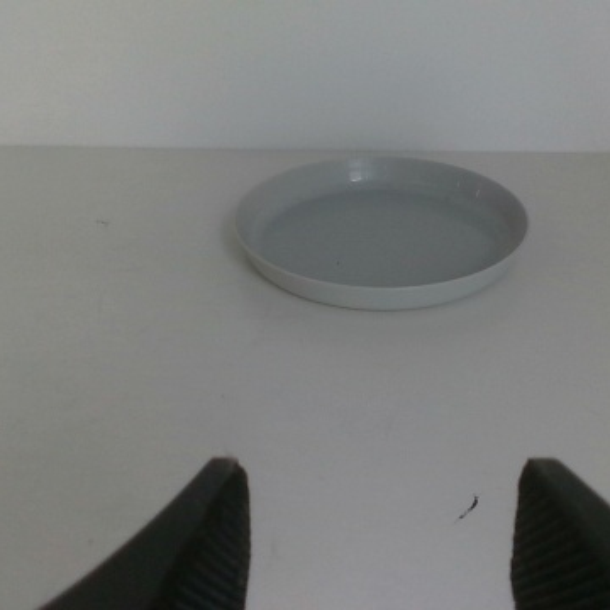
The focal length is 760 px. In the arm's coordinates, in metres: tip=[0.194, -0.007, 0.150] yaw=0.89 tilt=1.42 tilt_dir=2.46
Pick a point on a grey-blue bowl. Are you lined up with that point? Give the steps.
Grey-blue bowl: pixel (380, 229)
Going straight down, the gripper lands: below the picture
Gap right in the picture: about 0.014 m
Gap up in the picture: about 0.387 m
Picture right, in the arm's axes = (cos(yaw), sin(yaw)) = (cos(0.89), sin(0.89)) = (0.629, 0.777)
Picture up, in the arm's axes = (-sin(yaw), cos(yaw)) = (-0.777, 0.629)
Move = gap right * picture right + gap up * picture up = 0.014 * (0.629, 0.777) + 0.387 * (-0.777, 0.629) = (-0.292, 0.254) m
New position = tip + move = (0.194, -0.007) + (-0.292, 0.254) = (-0.098, 0.247) m
Length of the move = sqrt((-0.292)^2 + 0.254^2) = 0.387 m
Lined up (within 0.02 m)? 0.387 >= 0.02, so no
